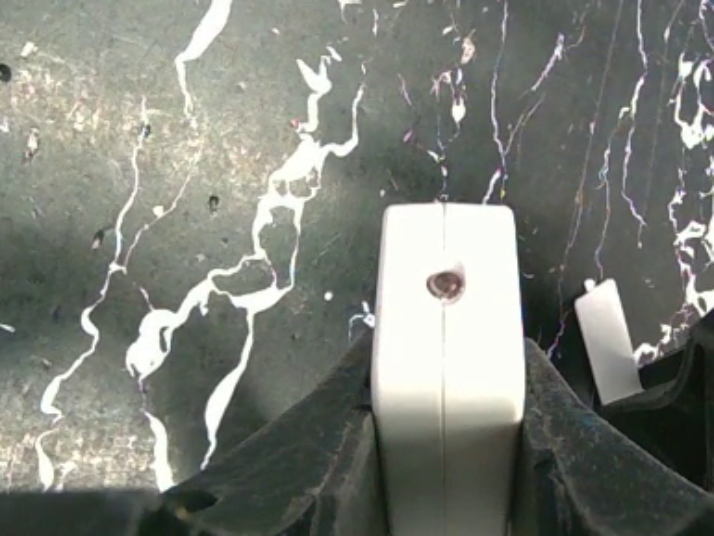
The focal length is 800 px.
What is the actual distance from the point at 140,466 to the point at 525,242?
0.159 meters

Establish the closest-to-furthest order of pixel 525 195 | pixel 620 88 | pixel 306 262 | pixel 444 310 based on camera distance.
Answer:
1. pixel 444 310
2. pixel 306 262
3. pixel 525 195
4. pixel 620 88

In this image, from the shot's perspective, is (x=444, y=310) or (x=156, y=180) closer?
(x=444, y=310)

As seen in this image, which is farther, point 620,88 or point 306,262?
point 620,88

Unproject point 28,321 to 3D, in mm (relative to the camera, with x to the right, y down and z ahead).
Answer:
(-86, 14, 225)

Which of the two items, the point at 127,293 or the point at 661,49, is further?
the point at 661,49

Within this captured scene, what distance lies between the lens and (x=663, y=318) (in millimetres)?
355

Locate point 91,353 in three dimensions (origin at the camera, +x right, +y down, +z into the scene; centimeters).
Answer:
(-7.2, 2.4, 23.4)

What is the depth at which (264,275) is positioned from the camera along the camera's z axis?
0.842 ft

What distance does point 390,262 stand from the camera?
0.385 ft

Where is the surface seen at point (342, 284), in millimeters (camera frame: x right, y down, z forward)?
(-4, 5, 271)

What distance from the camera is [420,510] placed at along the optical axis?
0.404 feet

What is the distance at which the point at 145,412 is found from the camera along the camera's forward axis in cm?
24.3

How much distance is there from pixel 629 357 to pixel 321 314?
15.2 centimetres

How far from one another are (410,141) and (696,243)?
6.57 inches

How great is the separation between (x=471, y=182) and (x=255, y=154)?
0.277 ft

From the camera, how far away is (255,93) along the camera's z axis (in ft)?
0.818

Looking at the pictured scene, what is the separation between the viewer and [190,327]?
0.810 ft

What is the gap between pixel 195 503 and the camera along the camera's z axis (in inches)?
3.05

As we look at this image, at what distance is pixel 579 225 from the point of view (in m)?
0.323

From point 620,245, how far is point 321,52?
0.519ft

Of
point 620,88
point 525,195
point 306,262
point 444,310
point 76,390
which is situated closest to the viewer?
point 444,310
